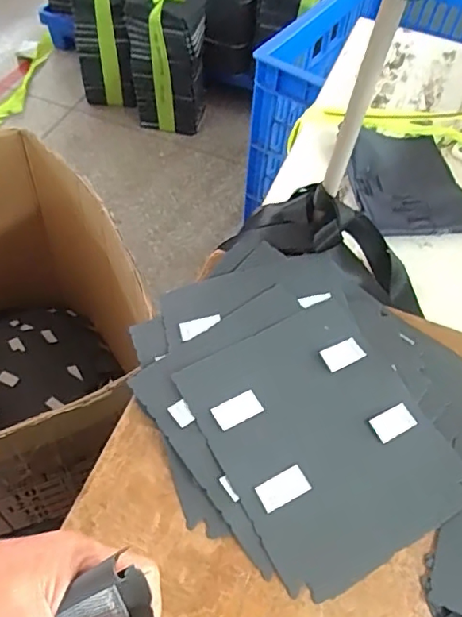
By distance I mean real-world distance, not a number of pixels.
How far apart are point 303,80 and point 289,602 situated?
3.106 ft

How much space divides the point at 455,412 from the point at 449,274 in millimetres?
167

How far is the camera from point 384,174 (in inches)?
24.31

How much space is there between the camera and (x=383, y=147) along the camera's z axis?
0.659 metres

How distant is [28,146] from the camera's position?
0.961 meters

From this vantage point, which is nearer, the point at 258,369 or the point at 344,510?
the point at 344,510

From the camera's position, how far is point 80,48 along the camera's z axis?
6.270ft

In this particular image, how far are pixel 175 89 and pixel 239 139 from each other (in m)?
0.280

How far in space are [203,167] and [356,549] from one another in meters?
1.611

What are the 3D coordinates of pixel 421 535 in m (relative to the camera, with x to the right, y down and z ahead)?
(0.139, 0.165, 0.380)

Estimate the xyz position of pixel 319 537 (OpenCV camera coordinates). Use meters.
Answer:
(0.063, 0.163, 0.371)

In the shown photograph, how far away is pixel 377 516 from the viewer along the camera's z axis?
384mm

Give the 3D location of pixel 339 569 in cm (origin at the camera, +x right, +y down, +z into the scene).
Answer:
(7.6, 18.3, 36.3)

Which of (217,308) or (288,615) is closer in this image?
(288,615)

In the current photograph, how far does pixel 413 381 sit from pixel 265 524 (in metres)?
0.177

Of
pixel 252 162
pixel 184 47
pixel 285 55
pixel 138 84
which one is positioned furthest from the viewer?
pixel 138 84

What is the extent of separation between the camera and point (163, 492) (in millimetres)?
386

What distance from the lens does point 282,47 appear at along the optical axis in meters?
1.059

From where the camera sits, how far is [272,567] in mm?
360

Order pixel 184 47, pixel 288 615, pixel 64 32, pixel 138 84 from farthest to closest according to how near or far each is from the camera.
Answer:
1. pixel 64 32
2. pixel 138 84
3. pixel 184 47
4. pixel 288 615

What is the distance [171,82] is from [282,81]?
2.975ft

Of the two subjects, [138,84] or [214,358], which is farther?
[138,84]

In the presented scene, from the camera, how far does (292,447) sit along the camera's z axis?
1.292 feet
